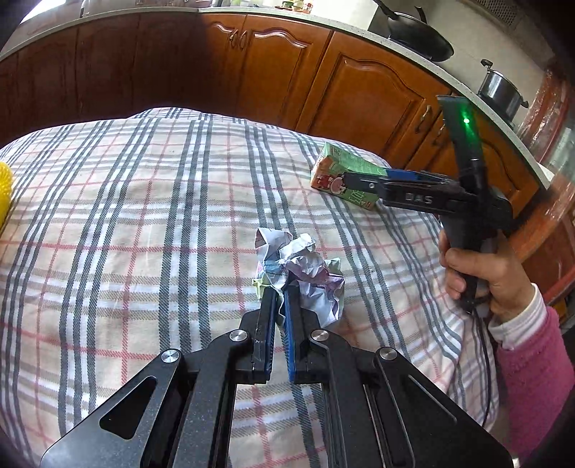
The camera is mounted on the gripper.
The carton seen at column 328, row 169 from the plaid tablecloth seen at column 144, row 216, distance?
7.4 inches.

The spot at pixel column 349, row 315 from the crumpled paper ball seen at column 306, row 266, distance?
2.7 inches.

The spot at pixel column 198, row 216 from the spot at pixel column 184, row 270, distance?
2.1 inches.

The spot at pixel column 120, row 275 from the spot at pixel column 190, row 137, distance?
7.7 inches.

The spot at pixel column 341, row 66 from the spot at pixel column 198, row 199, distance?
30.0 inches.

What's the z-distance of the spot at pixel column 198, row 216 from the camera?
7.0 inches.

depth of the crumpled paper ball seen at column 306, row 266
5.0 inches.

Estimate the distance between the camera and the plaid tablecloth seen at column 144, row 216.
6.3 inches.

